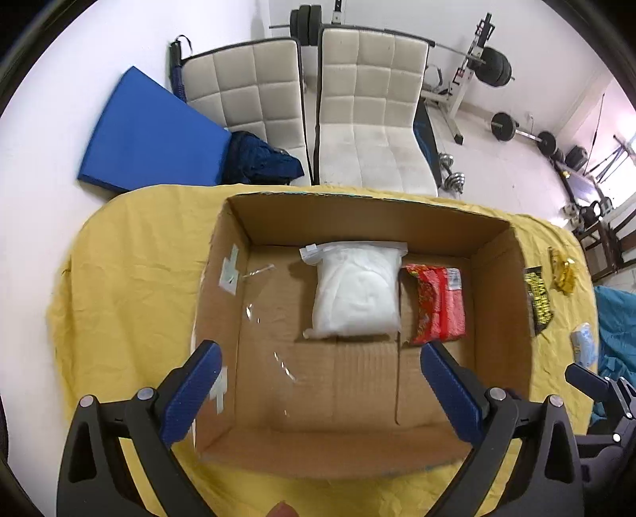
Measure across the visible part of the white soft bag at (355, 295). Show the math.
True size ~ 10.8 cm
Edge pixels: (353, 241), (357, 336)
Size in pixels = sqrt((357 - 353)**2 + (336 - 241)**2) = 95 px
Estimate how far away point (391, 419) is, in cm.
25.8
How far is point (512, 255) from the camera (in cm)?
22.9
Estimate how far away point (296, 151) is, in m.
0.797
